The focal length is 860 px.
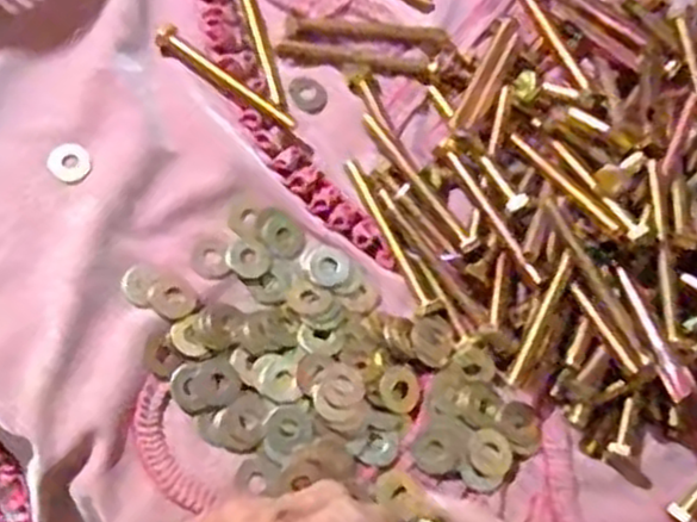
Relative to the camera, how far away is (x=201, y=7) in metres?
0.541

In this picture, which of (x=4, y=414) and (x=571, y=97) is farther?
(x=571, y=97)

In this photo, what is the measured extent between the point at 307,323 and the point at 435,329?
71mm

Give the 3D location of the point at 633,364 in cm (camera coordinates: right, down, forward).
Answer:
(14.5, 5.5, 49.6)

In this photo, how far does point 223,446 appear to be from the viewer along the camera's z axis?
1.496 feet

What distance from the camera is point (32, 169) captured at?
1.564ft

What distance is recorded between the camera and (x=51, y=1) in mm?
526

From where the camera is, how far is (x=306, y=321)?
0.491 meters

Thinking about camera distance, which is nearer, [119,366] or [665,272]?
[119,366]

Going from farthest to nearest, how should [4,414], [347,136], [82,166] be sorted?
[347,136], [82,166], [4,414]

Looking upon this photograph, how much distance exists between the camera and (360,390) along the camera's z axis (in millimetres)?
477

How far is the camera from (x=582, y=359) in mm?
503

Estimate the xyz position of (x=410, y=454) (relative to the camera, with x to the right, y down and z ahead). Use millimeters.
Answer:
(30, 105, 480)

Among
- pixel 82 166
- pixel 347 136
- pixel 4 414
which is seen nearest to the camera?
pixel 4 414

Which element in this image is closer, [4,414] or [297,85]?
[4,414]

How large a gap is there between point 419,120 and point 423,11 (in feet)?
0.266

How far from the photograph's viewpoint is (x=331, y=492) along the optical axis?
1.337 feet

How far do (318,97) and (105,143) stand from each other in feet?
0.455

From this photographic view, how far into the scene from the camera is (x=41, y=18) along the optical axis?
51.7 cm

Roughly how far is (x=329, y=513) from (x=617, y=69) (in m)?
0.360

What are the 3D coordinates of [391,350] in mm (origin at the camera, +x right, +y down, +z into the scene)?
(21, 50, 494)

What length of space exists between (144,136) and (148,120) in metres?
0.011

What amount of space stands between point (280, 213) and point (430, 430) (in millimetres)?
148
